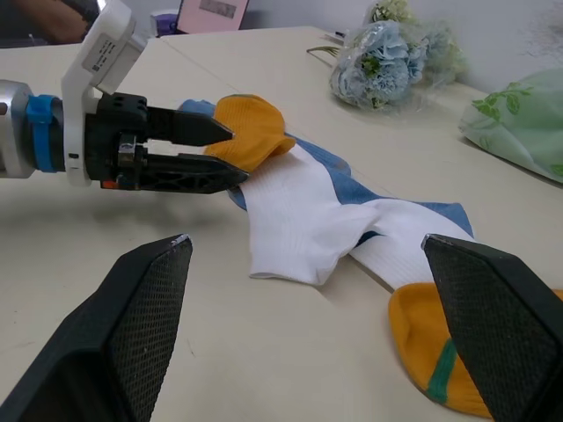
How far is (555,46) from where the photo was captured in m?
0.59

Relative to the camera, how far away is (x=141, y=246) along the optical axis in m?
0.08

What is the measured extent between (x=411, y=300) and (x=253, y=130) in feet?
0.67

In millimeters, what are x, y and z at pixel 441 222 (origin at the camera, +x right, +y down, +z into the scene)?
(125, 10, 265)

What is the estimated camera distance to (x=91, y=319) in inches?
2.36

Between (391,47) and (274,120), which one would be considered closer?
(274,120)

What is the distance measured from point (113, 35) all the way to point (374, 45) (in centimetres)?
37.6

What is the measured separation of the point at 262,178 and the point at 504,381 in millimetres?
245

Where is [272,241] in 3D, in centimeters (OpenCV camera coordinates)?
(-0.6, 2.3, 25.2)

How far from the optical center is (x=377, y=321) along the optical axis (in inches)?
8.48

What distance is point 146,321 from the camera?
0.07 meters

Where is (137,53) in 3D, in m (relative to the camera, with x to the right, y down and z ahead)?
(-0.085, -0.094, 0.203)

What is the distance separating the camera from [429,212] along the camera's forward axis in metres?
0.27

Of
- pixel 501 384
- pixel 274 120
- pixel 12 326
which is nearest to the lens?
pixel 501 384

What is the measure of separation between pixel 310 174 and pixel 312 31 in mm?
640

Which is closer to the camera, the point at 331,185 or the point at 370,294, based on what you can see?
the point at 370,294

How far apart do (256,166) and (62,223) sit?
0.16 meters

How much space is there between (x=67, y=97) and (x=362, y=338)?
0.23 metres

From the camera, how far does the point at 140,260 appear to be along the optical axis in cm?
7.5

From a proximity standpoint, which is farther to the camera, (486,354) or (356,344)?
(356,344)

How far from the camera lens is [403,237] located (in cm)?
25.0

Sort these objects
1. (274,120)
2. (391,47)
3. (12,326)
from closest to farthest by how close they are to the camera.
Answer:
(12,326) < (274,120) < (391,47)

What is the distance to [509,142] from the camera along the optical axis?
1.486ft
